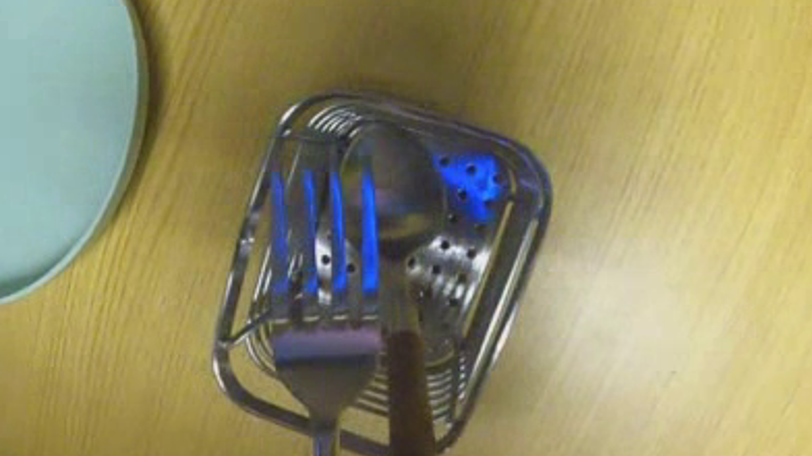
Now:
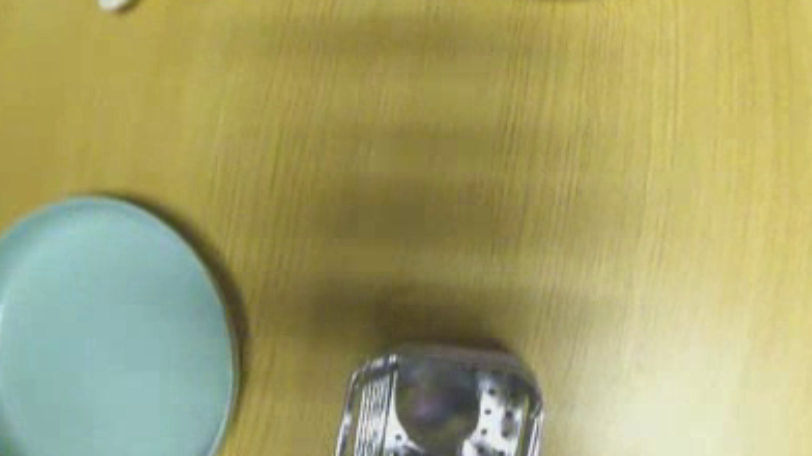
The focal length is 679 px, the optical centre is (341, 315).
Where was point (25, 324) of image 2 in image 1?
out of view
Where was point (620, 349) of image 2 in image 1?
[624, 184]
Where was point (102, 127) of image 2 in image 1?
out of view
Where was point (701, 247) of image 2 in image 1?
[744, 86]
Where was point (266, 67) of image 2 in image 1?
out of view
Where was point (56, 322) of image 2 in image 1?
out of view
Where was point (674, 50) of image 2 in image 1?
out of view
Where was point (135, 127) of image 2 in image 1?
out of view
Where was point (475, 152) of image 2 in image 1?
out of view
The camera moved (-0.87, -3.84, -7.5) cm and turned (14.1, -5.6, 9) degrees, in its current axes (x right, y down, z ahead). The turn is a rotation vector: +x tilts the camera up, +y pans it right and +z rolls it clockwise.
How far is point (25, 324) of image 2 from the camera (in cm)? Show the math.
In image 1: out of view, so can't triangulate
Depth: about 40.7 cm
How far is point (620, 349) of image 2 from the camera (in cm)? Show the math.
In image 1: (624, 184)
Lens distortion: too large to triangulate
Depth: about 33.0 cm
